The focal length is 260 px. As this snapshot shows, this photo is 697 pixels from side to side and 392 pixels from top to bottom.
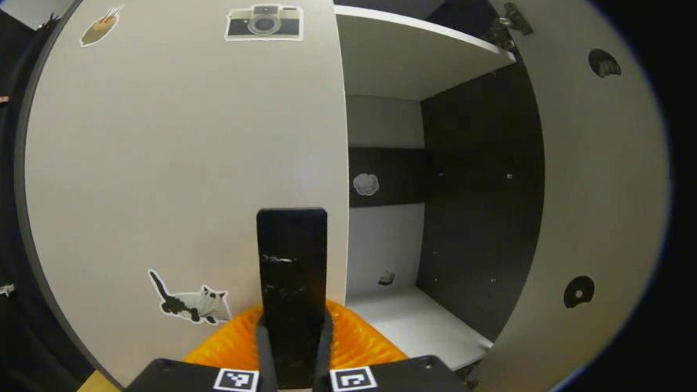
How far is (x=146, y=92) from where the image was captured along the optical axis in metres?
0.10

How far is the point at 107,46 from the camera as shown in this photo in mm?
84

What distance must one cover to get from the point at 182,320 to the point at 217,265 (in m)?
0.06

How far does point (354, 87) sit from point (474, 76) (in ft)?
0.68

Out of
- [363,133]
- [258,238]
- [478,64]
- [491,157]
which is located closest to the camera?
[258,238]

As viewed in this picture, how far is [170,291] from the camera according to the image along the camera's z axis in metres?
0.12

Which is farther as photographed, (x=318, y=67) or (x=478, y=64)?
(x=478, y=64)

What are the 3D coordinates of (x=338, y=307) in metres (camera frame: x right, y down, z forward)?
(-0.003, 0.072, 0.131)

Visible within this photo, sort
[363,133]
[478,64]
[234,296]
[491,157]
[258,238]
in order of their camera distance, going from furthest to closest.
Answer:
[363,133] → [491,157] → [478,64] → [234,296] → [258,238]

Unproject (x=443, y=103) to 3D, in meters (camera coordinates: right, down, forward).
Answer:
(0.182, -0.185, 0.410)

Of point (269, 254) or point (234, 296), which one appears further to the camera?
point (234, 296)

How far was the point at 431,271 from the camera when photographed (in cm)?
49.5

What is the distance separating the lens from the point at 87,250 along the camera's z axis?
0.320 feet

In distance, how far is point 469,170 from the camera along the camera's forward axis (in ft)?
1.24

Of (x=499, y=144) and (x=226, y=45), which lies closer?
(x=226, y=45)

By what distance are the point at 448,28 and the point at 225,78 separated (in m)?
0.24

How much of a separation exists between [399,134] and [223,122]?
41.8cm

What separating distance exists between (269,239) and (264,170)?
1.96 inches

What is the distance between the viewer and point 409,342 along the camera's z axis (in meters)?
0.34

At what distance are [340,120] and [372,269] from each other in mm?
440

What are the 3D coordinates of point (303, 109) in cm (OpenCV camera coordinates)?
(-2.4, -5.6, 13.4)

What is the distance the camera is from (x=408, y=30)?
202mm

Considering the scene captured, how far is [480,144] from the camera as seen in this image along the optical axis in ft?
1.12
